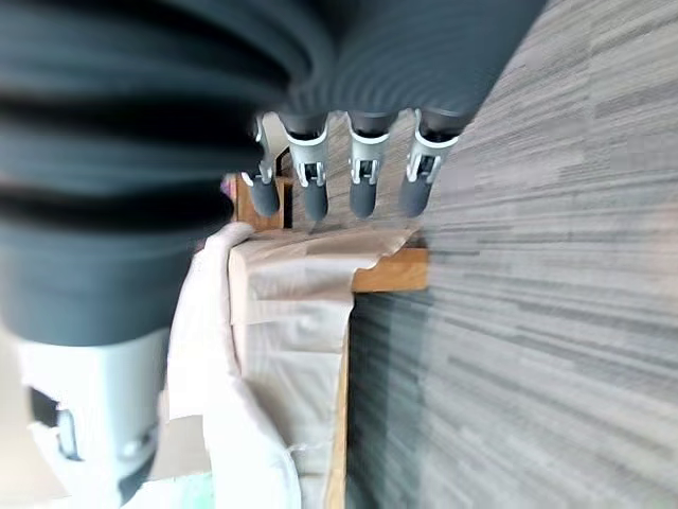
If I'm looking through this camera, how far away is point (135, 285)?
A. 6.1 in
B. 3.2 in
B
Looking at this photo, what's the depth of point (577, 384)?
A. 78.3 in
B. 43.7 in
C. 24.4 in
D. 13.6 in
C
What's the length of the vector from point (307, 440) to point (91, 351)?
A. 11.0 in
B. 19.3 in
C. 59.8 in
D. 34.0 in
D
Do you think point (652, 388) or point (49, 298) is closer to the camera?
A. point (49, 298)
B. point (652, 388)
A
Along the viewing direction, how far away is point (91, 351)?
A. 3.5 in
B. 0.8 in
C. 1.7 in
A
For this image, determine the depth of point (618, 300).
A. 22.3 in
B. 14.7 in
A
